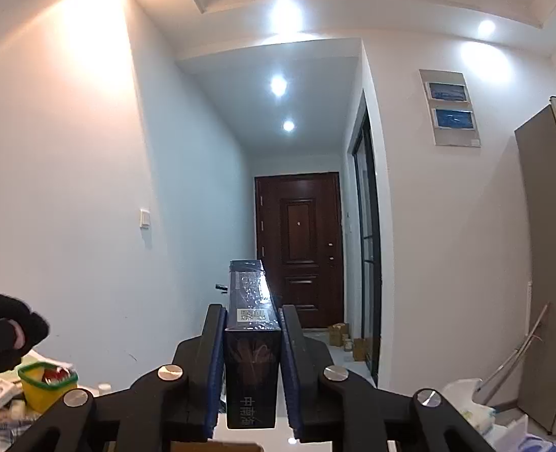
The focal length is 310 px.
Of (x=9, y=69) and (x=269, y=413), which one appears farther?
(x=9, y=69)

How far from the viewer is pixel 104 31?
1.059 meters

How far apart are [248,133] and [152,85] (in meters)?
1.971

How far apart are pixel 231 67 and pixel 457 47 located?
1.630 meters

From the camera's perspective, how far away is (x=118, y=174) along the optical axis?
1258mm

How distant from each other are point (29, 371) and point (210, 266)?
1996 mm

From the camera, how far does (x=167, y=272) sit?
5.603 feet

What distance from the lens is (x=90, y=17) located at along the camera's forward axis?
940 mm

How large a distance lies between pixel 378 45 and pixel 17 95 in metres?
1.914

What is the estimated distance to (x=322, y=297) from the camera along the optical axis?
4.194m

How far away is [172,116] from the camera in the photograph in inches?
71.96

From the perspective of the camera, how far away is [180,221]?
6.287 feet

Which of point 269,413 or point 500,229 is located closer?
point 269,413

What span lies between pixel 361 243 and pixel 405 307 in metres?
1.710

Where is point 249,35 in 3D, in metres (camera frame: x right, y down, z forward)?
(-0.157, -1.249, 1.769)

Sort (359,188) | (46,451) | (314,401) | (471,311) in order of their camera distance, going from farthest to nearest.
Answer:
1. (359,188)
2. (471,311)
3. (314,401)
4. (46,451)

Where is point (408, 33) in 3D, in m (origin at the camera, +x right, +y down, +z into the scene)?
(0.894, -1.266, 1.648)

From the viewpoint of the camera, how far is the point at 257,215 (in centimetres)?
442.2

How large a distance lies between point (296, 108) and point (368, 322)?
216.4cm

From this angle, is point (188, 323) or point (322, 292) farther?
point (322, 292)

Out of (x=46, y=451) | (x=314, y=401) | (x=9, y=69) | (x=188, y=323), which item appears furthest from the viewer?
(x=188, y=323)

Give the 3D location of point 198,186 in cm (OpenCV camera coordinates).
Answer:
(-59.0, -29.7, 226.1)

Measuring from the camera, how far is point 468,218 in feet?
4.959
